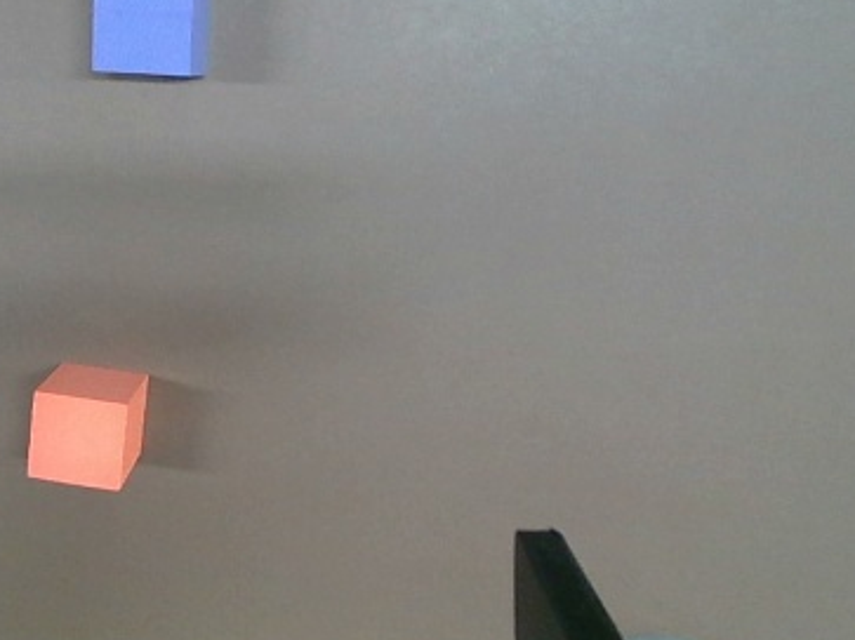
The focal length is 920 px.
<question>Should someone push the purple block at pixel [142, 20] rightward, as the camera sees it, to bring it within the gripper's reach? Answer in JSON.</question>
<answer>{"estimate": "yes"}</answer>
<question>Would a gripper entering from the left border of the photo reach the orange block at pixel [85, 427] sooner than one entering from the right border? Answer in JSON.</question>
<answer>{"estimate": "yes"}</answer>
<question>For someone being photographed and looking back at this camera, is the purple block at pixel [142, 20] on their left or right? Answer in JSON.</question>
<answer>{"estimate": "right"}</answer>
